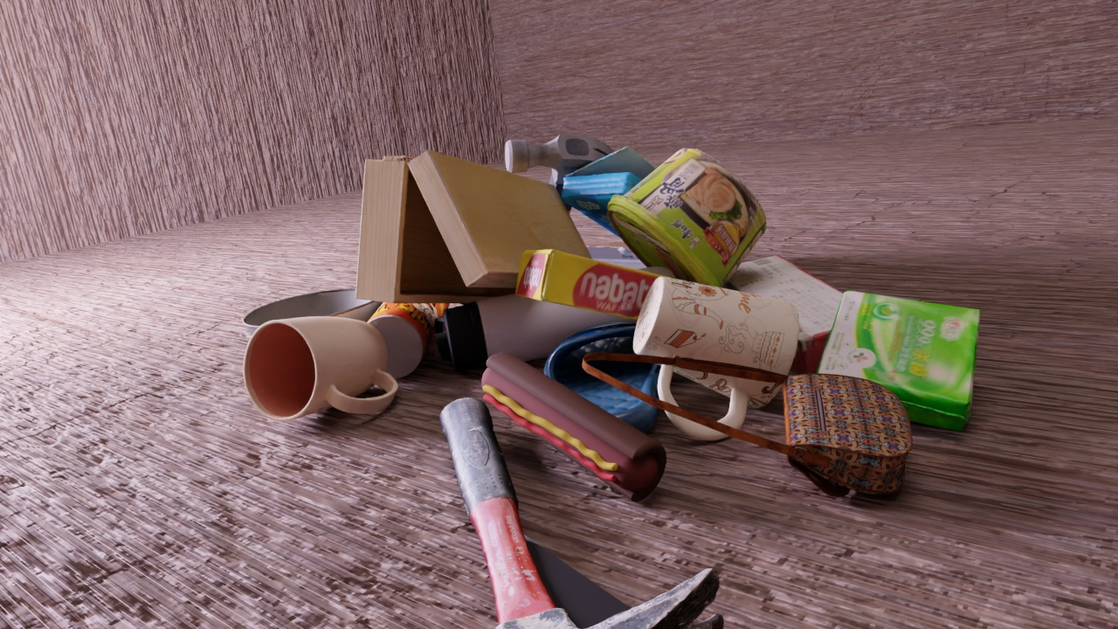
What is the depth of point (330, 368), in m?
0.646
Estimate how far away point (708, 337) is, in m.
0.527
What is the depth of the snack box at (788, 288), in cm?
74.1
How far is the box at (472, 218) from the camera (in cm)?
78.3
